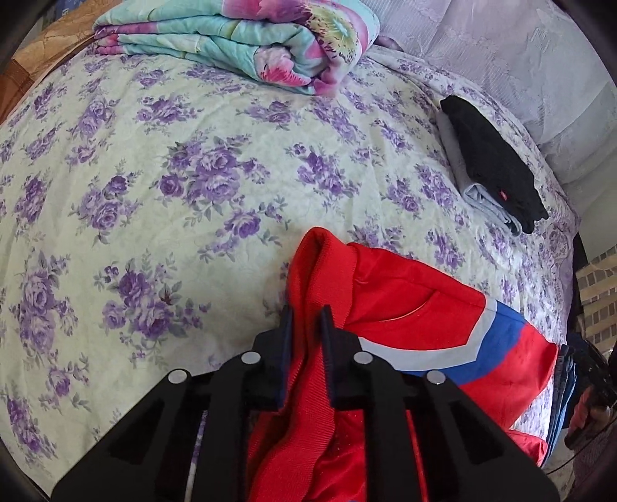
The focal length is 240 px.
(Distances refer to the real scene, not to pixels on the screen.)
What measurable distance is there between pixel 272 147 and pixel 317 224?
7.2 centimetres

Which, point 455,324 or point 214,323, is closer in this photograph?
point 214,323

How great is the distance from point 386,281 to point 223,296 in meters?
0.113

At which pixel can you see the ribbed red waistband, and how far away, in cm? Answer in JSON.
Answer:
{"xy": [308, 386], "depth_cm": 10.6}

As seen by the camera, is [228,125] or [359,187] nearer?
[228,125]

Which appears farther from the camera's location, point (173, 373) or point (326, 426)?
point (326, 426)

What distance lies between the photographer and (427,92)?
388mm

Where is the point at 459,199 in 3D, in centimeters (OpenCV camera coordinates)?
(22.4, -8.0, 28.7)

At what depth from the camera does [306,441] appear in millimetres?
94

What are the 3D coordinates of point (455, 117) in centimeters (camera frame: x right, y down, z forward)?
(25.8, -23.4, 29.7)

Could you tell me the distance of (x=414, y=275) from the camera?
17.7 cm

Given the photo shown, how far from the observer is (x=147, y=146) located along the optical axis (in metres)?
0.139

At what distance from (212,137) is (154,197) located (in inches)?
2.67

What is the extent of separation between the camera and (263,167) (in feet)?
0.532

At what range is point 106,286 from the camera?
0.099 m

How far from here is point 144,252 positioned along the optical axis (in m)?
0.116

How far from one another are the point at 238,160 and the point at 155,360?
140 mm

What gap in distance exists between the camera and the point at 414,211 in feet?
0.754
